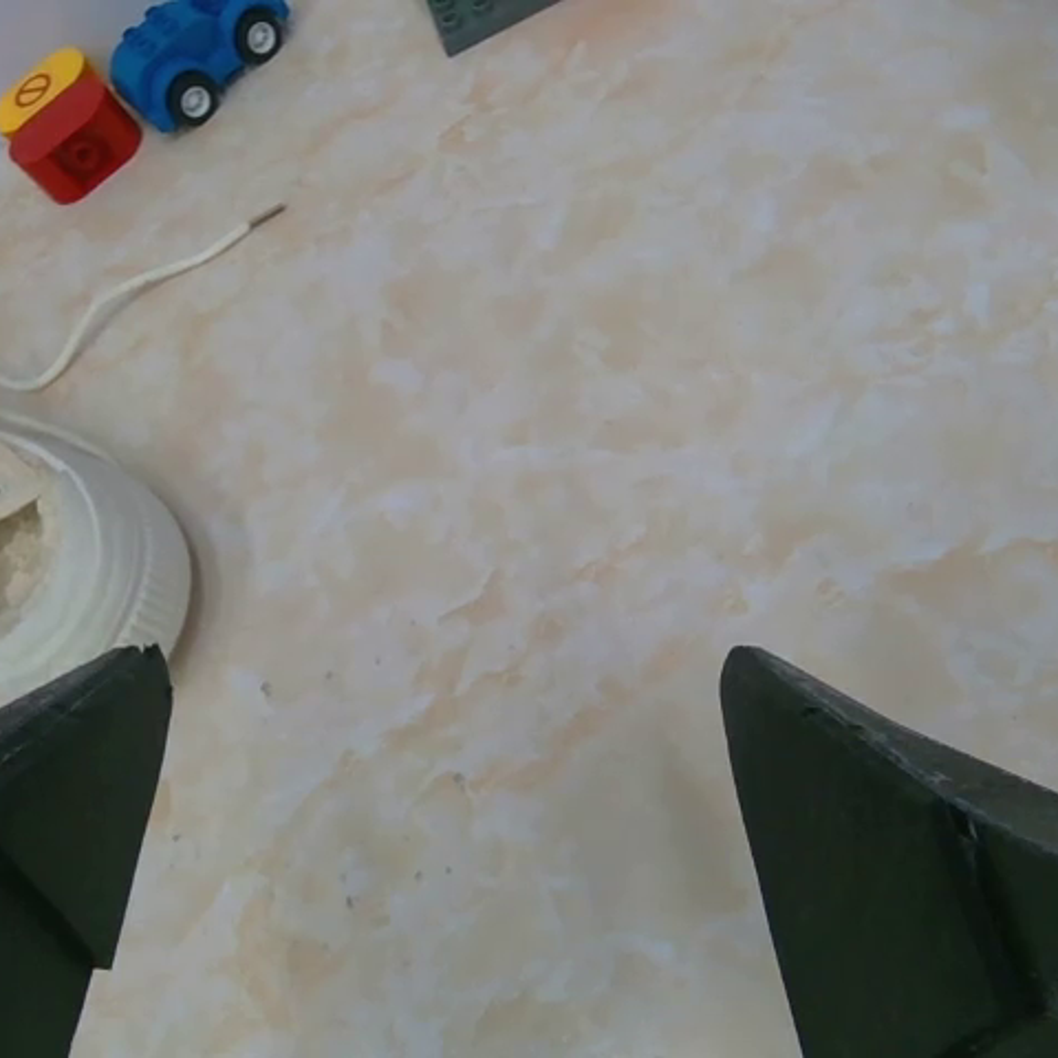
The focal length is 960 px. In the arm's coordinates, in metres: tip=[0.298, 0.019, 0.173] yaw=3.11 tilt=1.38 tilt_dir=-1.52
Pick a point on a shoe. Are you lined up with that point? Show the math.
Shoe: pixel (16, 549)
Where the gripper would land if lowered vertically: (650, 847)
Offset right in the picture ≈ -0.222 m
Offset up in the picture ≈ 0.115 m
Picture right, in the arm's axes = (cos(yaw), sin(yaw)) = (cos(3.11), sin(3.11)) = (-1.000, 0.032)
Picture up, in the arm's axes = (-sin(yaw), cos(yaw)) = (-0.032, -1.000)
Move = offset right * picture right + offset up * picture up = -0.222 * (-1.000, 0.032) + 0.115 * (-0.032, -1.000) = (0.218, -0.122) m
New position = tip + move = (0.298, 0.019) + (0.218, -0.122) = (0.516, -0.103) m
Distance to move = sqrt(0.218^2 + (-0.122)^2) = 0.250 m
Lined up (within 0.02 m)? 0.250 >= 0.02, so no
